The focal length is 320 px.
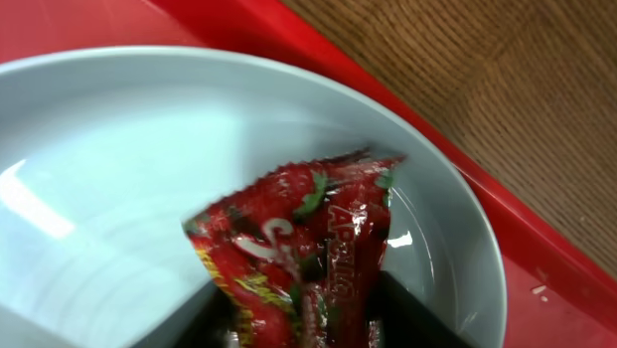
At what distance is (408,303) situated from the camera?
71 millimetres

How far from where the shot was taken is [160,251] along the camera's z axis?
9.2 cm

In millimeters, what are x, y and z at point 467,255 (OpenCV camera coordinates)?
(46, 23, 93)

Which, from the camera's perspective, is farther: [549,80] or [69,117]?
[549,80]

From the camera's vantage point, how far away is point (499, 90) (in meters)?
0.101

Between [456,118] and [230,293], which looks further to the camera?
[456,118]

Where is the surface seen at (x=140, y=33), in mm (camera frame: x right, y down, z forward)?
(-39, -33, 74)

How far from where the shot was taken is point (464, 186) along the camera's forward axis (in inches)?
3.16

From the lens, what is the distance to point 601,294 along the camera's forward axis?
120mm

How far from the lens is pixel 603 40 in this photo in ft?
0.334

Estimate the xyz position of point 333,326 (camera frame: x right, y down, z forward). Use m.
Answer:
(0.006, 0.036, 0.075)

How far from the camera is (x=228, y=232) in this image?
0.248 ft

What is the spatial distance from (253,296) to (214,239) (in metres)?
0.016

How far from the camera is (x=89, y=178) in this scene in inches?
3.20

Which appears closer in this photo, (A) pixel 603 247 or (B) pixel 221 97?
(B) pixel 221 97

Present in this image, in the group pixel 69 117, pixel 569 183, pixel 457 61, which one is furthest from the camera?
pixel 569 183

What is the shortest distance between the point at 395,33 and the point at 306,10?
0.026m

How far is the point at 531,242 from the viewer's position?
104 mm

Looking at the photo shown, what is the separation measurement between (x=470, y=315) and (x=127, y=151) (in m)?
0.111

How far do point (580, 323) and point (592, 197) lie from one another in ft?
0.198

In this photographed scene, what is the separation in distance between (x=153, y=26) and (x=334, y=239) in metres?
0.065

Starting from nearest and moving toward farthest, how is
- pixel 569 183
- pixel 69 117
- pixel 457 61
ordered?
pixel 69 117 → pixel 457 61 → pixel 569 183

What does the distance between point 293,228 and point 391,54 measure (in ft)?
0.182
